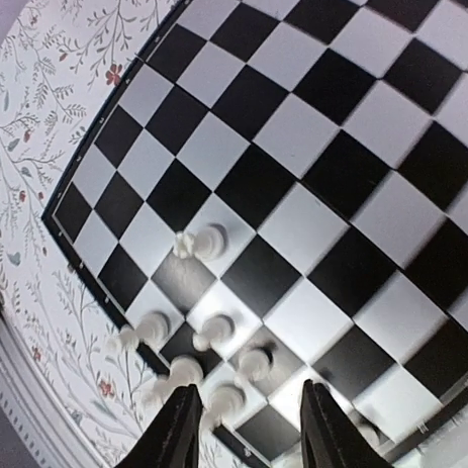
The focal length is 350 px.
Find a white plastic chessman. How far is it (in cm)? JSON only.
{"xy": [205, 245], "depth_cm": 17.1}
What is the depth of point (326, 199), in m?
0.156
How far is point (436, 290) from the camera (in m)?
0.137
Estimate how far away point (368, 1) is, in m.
0.147
